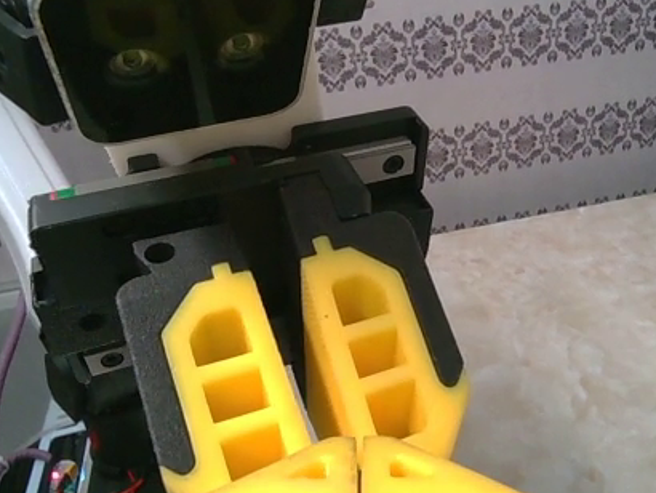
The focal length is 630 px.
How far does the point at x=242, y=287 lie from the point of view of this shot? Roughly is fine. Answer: ~13 centimeters
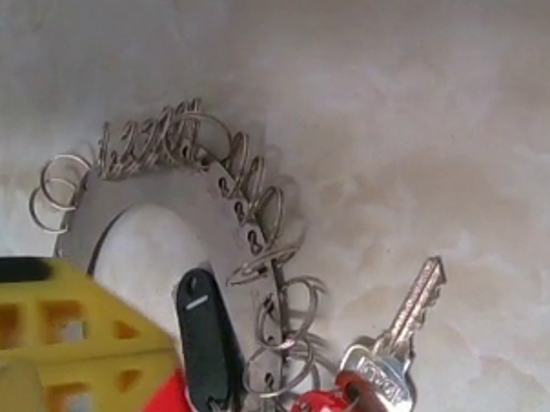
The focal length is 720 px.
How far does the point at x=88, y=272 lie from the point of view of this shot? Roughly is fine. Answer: ~31 centimeters
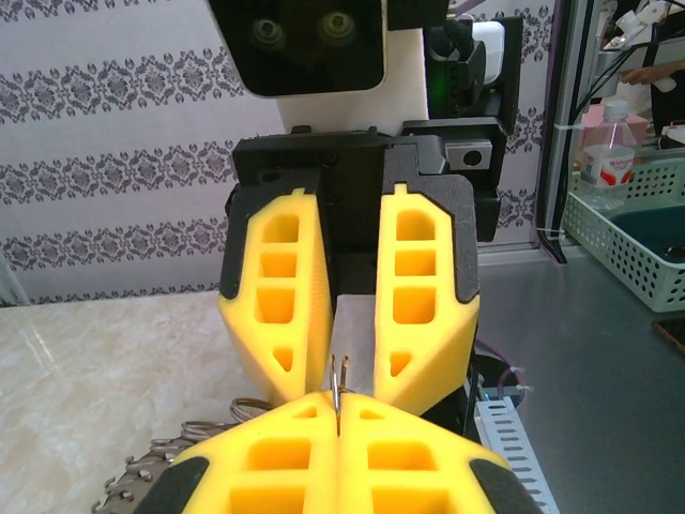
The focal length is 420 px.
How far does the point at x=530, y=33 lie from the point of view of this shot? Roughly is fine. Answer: ~58 centimeters
